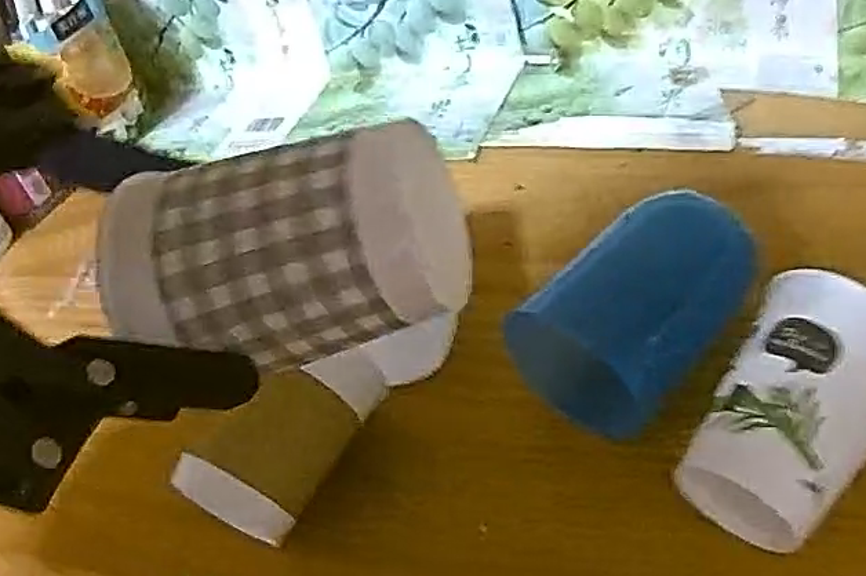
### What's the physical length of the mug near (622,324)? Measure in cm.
11.0 cm

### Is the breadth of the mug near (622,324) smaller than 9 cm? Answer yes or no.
yes

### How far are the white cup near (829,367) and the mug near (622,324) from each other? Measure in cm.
8.1 cm

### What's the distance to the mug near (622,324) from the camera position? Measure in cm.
32.1 cm

